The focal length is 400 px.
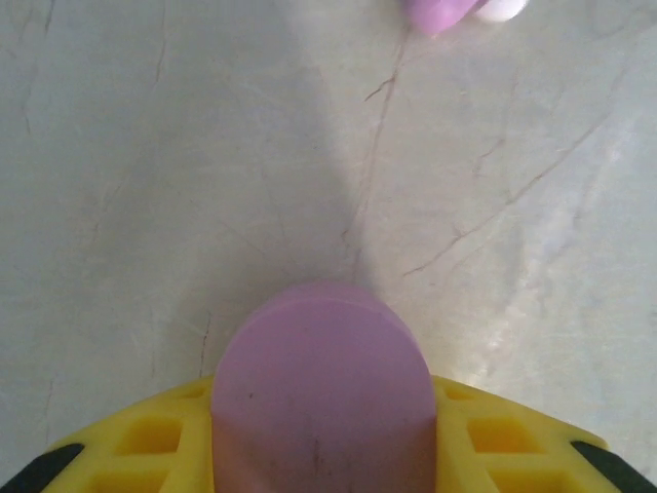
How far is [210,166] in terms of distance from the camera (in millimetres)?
95

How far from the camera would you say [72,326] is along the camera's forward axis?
98 mm

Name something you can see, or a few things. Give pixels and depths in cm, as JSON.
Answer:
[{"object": "purple charging case", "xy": [323, 350], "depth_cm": 6.8}]

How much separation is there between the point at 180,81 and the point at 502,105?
75 mm

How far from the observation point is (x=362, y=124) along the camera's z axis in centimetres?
9.4

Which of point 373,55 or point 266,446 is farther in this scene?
point 373,55

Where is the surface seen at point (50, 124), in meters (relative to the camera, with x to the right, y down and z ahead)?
(-0.064, -0.029, 0.094)

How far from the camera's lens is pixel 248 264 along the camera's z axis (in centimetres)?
9.6

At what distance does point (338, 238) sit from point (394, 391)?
0.039 m

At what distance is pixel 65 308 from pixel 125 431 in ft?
0.157

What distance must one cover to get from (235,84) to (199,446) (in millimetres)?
75

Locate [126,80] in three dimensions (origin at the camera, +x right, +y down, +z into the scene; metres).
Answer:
(-0.046, -0.039, 0.093)

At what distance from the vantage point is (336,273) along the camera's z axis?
97mm

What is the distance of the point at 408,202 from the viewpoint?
0.095m

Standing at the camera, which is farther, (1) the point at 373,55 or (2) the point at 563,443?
(1) the point at 373,55

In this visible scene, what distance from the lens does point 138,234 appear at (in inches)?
3.78

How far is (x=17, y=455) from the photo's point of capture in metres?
0.100
